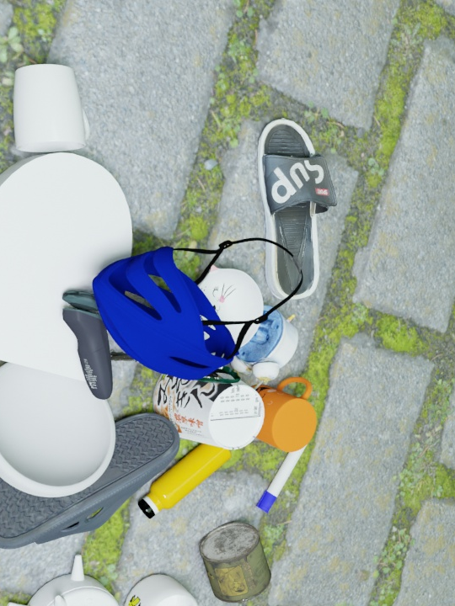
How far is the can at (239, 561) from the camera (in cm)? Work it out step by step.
Edges: (223, 524), (248, 598)
Real size parallel to the image plane ≈ 11.3 cm
Apparent size = sqrt((248 - 223)^2 + (598 - 524)^2) = 78 px
Focal length ≈ 770 px
Distance = focal length * real size / apparent size = 770 * 11.3 / 78 = 111.6 cm
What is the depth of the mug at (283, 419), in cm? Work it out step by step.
Edges: (288, 377), (287, 452)
Real size parallel to the image plane ≈ 11.0 cm
Apparent size = sqrt((288 - 287)^2 + (452 - 377)^2) = 75 px
Distance = focal length * real size / apparent size = 770 * 11.0 / 75 = 112.9 cm
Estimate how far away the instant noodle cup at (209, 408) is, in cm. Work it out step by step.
Edges: (153, 407), (264, 416)
Real size parallel to the image plane ≈ 15.2 cm
Apparent size = sqrt((264 - 153)^2 + (416 - 407)^2) = 111 px
Distance = focal length * real size / apparent size = 770 * 15.2 / 111 = 105.4 cm
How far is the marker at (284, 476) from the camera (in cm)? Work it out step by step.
Edges: (301, 448), (263, 511)
Real size parallel to the image plane ≈ 11.3 cm
Apparent size = sqrt((301 - 263)^2 + (511 - 448)^2) = 74 px
Distance = focal length * real size / apparent size = 770 * 11.3 / 74 = 117.6 cm
